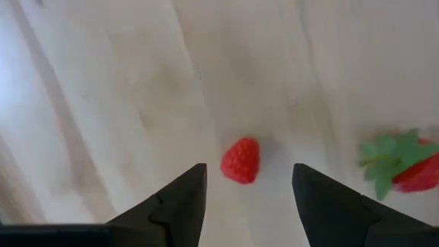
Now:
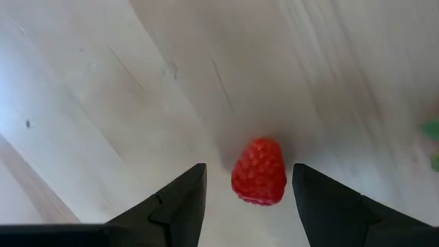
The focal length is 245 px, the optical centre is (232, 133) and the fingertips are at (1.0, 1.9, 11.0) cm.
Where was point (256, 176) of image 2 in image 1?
[239, 163]
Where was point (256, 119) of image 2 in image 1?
[248, 120]
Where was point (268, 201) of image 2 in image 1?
[247, 180]
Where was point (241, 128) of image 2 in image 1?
[237, 125]
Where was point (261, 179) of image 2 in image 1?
[241, 165]
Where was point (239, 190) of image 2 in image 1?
[225, 172]
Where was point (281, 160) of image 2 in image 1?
[258, 153]
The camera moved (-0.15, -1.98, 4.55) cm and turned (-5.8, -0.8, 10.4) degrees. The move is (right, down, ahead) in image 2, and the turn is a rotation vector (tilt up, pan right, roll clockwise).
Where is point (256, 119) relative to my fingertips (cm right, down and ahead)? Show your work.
Same point in image 1: (248, 120)
Lens distortion: small
Without the rotation = (248, 120) rotated by (5.8, 0.8, -10.4) degrees = (247, 92)
Shift in y = 92 - 119 = -27 px
Pixels from centre = 92 - 133 = -41 px
Depth = (focal length · move down - pixels from centre · move ahead) / shift = (245 · (-1.98) - (-41) · 4.55) / (-27) = (-485.1 - (-186.55)) / (-27) = -298.55 / (-27) = 11.1 cm
Right of the camera = (x - centre x) · depth / focal length = (256 - 232) · 11.1 / 245 = 1.1 cm
Down from the camera = (y - centre y) · depth / focal length = (119 - 133) · 11.1 / 245 = -0.6 cm
From the fingertips = (right, down, depth) - fingertips = (1.1, -0.6, 11.1) - (1.0, 1.9, 11.0) = (0.1, -2.5, 0.1) cm
If I closed now, would that point be between the fingertips? no
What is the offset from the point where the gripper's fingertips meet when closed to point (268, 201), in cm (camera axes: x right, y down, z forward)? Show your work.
Same point in image 1: (247, 180)
Lens distortion: small
Without the rotation = (247, 180) rotated by (5.8, 0.8, -10.4) degrees = (256, 151)
Shift in y = 151 - 201 = -50 px
Pixels from centre = 151 - 133 = 18 px
Depth = (focal length · move down - pixels from centre · move ahead) / shift = (245 · (-1.98) - 18 · 4.55) / (-50) = (-485.1 - 81.9) / (-50) = -567 / (-50) = 11.3 cm
Right of the camera = (x - centre x) · depth / focal length = (268 - 232) · 11.3 / 245 = 1.7 cm
Down from the camera = (y - centre y) · depth / focal length = (201 - 133) · 11.3 / 245 = 3.1 cm
From the fingertips = (right, down, depth) - fingertips = (1.7, 3.1, 11.3) - (1.0, 1.9, 11.0) = (0.7, 1.2, 0.3) cm
If I closed now, would that point be between the fingertips? maybe
